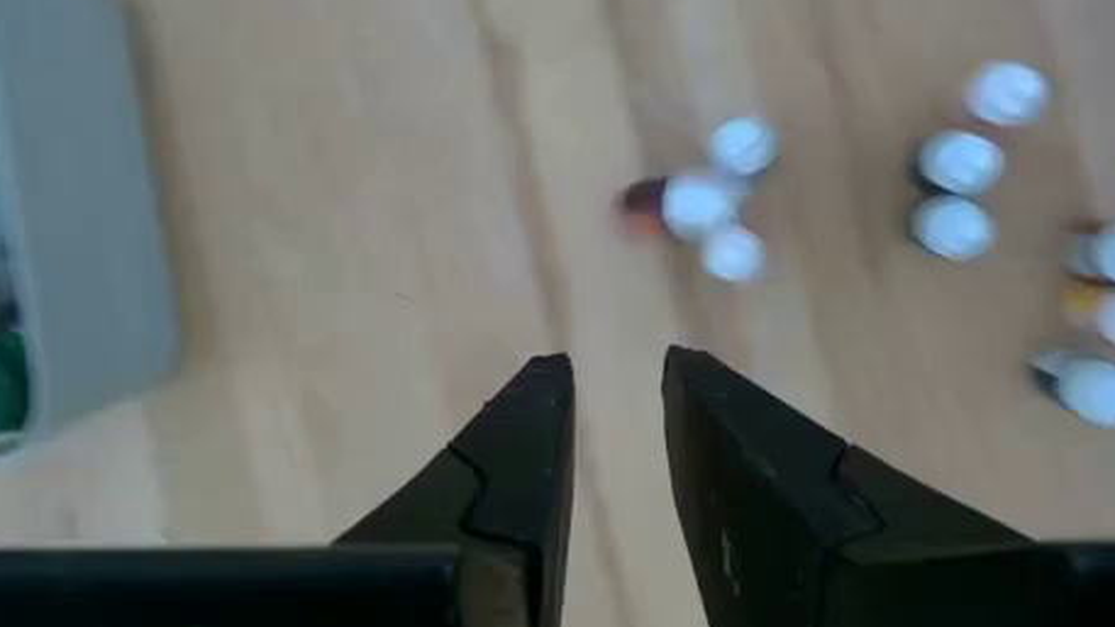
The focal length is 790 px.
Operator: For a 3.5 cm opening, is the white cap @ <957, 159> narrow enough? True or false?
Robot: true
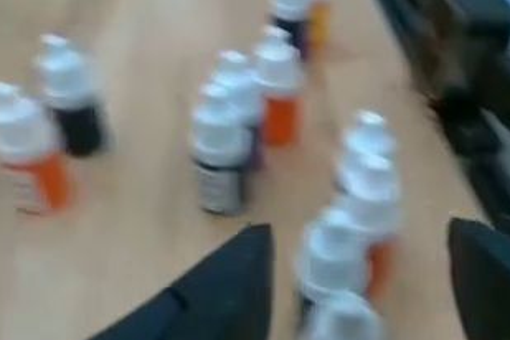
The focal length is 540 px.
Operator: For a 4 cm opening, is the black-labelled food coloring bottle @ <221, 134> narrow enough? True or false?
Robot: true
